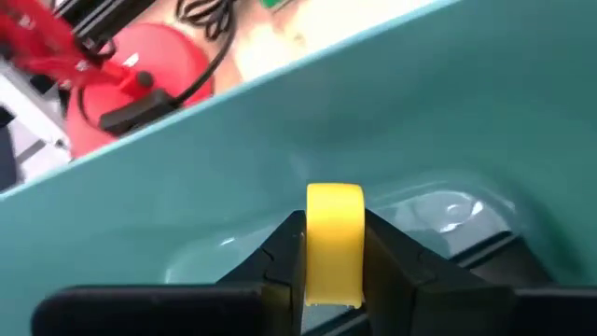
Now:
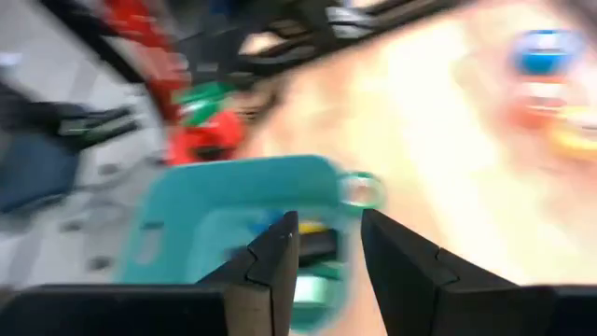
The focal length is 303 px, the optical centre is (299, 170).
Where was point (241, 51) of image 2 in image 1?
moved
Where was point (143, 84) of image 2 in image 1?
out of view
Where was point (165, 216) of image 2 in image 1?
hidden
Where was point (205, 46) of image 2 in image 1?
moved
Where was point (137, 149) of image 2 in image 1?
hidden
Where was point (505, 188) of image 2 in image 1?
out of view
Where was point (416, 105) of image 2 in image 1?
out of view
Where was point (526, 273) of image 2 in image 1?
out of view
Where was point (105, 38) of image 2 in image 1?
out of view
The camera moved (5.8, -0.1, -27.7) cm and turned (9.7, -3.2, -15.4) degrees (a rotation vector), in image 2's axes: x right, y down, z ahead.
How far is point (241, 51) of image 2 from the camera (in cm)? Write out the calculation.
In image 1: it moved, so can't triangulate
Estimated depth ≈ 21.5 cm
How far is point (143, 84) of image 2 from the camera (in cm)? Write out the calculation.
In image 1: out of view, so can't triangulate
Estimated depth ≈ 56.1 cm
